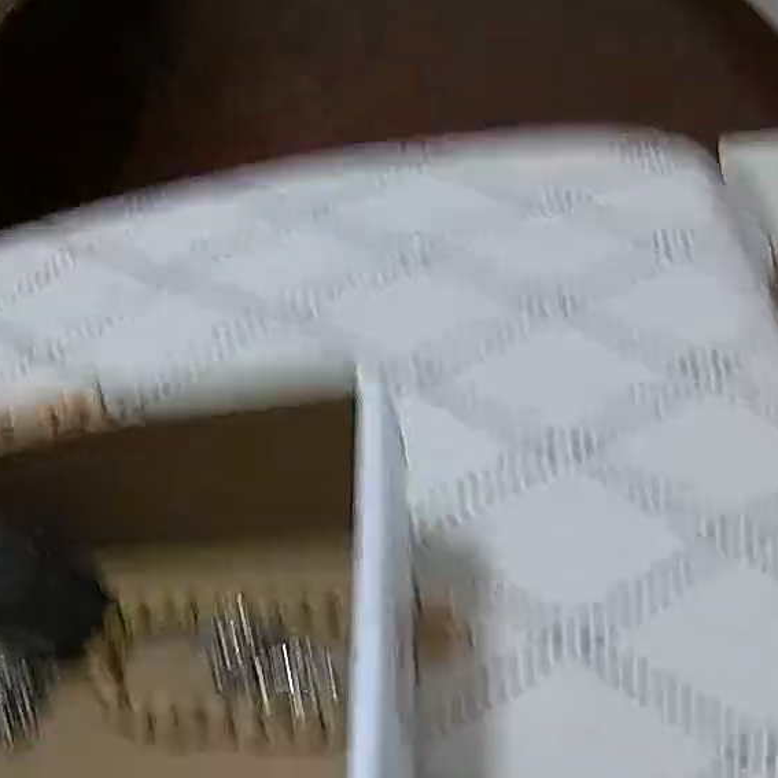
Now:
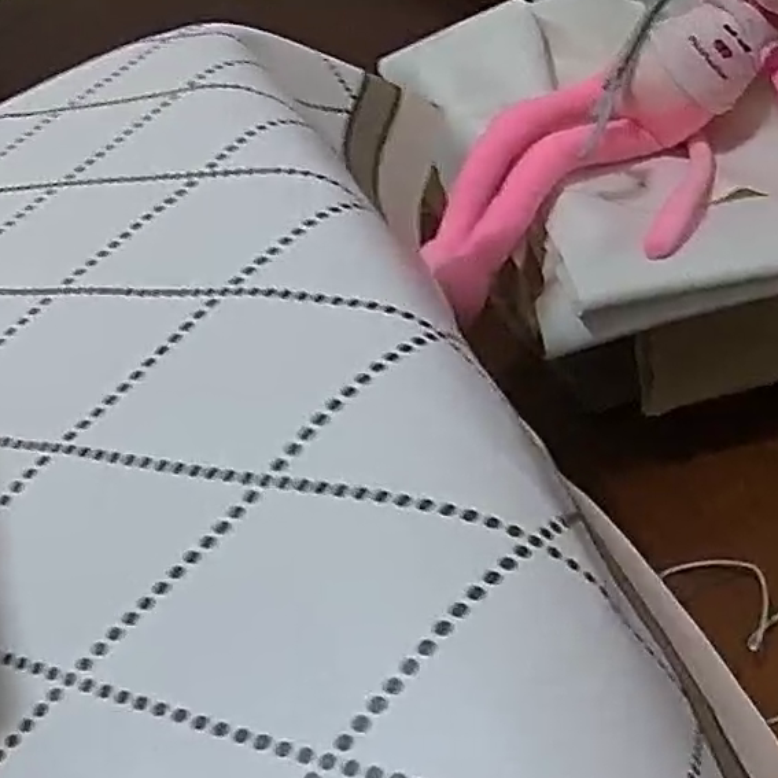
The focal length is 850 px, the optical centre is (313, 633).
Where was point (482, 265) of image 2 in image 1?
out of view
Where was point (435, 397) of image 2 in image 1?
out of view
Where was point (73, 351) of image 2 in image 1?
[580, 547]
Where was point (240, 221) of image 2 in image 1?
[741, 466]
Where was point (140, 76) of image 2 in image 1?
[613, 210]
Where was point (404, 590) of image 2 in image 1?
out of view
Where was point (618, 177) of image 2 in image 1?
out of view
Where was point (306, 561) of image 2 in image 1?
out of view
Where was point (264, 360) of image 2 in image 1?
[758, 641]
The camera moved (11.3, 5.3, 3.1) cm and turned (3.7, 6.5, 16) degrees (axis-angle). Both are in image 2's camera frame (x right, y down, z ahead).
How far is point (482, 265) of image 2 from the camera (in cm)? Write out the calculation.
In image 1: out of view, so can't triangulate
Estimated depth: about 51.8 cm
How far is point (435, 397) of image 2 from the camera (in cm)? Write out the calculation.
In image 1: out of view, so can't triangulate
Estimated depth: about 18.7 cm
